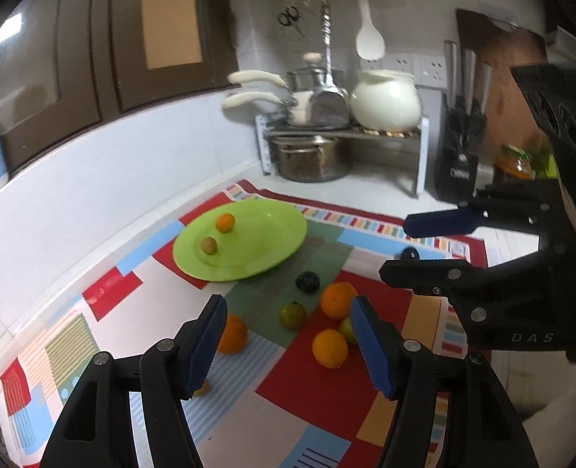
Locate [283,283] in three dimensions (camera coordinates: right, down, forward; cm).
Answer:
(-0.6, 6.3, 29.5)

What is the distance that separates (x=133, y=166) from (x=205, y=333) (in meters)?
0.39

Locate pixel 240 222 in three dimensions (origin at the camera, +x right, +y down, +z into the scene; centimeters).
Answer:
(-8.7, -2.1, 42.4)

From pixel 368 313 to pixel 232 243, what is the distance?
306mm

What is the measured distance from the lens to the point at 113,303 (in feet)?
0.93

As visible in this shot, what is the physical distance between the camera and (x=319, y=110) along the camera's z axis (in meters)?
0.46

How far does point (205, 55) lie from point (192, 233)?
45.7 cm

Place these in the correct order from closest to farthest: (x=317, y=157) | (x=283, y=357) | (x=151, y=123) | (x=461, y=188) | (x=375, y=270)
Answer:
(x=283, y=357), (x=375, y=270), (x=151, y=123), (x=461, y=188), (x=317, y=157)

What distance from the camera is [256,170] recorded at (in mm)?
601

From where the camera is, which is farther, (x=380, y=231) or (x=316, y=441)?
(x=380, y=231)

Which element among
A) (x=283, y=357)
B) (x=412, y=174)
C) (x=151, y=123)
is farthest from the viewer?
(x=412, y=174)

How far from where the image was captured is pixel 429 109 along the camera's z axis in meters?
0.47

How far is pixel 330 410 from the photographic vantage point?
158mm

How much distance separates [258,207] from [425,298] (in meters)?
0.32

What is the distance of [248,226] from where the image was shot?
41.0cm

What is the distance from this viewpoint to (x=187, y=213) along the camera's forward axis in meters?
0.45

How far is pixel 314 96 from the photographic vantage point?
0.44m

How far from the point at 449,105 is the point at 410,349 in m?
0.44

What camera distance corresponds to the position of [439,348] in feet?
0.60

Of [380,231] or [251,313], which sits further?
[380,231]

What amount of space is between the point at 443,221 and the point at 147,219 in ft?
1.47

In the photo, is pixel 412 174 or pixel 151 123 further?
pixel 412 174

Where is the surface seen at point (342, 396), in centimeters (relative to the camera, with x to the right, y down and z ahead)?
(4.7, 14.1, 16.8)
